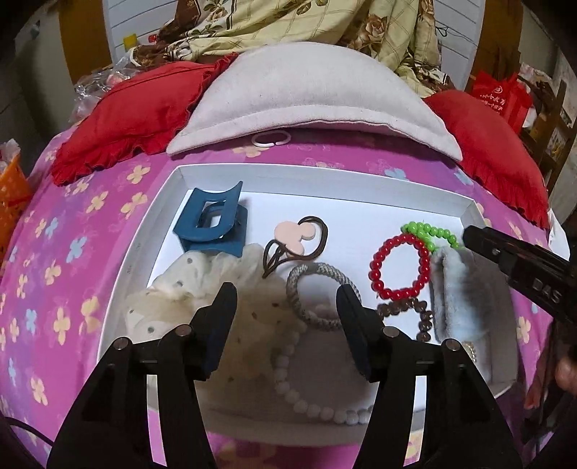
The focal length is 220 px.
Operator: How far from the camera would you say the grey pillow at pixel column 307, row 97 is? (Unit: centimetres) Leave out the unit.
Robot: 23.0
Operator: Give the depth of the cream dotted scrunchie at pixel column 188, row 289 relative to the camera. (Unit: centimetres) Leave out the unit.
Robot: 13.1
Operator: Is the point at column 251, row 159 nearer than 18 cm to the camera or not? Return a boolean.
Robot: false
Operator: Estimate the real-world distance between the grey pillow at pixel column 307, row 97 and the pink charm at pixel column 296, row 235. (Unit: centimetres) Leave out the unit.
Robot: 17.1
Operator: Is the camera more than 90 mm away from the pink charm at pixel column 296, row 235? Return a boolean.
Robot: true
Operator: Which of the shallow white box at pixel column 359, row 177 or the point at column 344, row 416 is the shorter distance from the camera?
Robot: point at column 344, row 416
